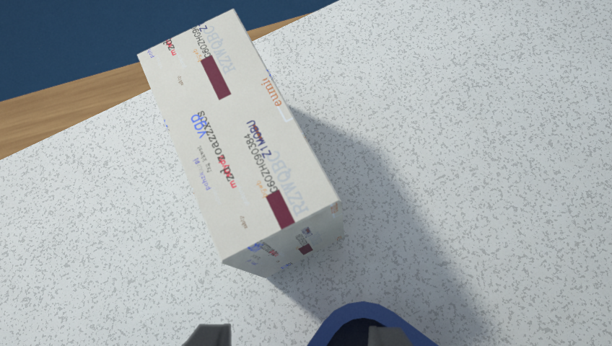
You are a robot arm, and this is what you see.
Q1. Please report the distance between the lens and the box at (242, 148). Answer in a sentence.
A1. The camera is 15.9 cm from the box at (242, 148).

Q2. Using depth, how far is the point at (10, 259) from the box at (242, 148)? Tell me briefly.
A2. Close to 19.1 cm.

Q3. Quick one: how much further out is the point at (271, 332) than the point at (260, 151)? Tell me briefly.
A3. By about 5.3 cm.

